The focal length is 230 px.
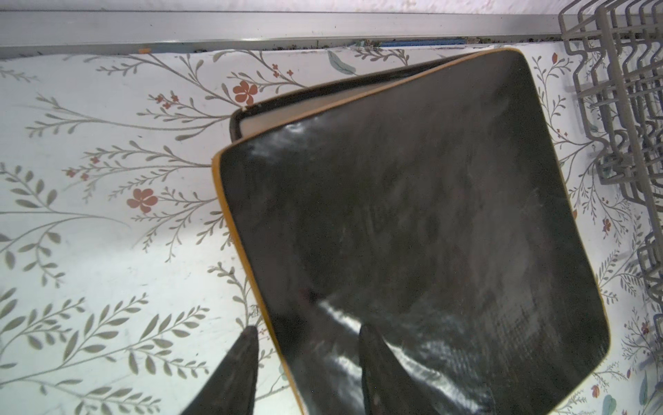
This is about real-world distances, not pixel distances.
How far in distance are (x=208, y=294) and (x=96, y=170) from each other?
9.7 cm

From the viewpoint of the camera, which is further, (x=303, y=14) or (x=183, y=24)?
(x=303, y=14)

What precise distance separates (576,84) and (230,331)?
1.270 feet

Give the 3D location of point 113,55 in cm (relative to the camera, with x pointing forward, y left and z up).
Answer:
(14.6, 12.4, 8.9)

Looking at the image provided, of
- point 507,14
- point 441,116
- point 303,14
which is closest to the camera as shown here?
point 441,116

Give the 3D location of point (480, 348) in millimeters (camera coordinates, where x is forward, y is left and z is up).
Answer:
(133, -97, -77)

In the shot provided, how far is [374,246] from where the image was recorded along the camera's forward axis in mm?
119

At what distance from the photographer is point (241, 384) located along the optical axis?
0.231 feet

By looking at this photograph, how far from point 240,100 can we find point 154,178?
0.240ft

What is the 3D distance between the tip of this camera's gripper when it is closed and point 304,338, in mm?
14

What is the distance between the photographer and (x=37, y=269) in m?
0.130

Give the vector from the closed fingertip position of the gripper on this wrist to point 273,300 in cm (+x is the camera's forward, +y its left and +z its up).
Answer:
(0.9, 1.6, 1.2)

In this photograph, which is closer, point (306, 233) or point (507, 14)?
point (306, 233)

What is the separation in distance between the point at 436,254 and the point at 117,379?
0.644 feet

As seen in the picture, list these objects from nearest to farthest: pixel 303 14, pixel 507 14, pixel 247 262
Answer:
pixel 247 262 → pixel 303 14 → pixel 507 14

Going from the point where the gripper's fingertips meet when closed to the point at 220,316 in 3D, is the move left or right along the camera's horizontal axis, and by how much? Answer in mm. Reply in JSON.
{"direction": "left", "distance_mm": 58}

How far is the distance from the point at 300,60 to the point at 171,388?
0.727 ft

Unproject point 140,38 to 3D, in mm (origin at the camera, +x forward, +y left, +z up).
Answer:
(156, 115, 106)

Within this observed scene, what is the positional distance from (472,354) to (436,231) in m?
0.070

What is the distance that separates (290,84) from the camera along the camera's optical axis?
0.168m

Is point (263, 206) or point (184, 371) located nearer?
point (263, 206)

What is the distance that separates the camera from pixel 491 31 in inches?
9.10

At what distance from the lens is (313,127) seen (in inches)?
4.34

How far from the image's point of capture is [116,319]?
0.137m

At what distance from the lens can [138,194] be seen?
14.4cm

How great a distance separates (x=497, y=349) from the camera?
0.443 feet

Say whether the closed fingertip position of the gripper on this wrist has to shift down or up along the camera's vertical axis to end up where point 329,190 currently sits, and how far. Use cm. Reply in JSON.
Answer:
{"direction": "up", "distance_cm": 5.8}
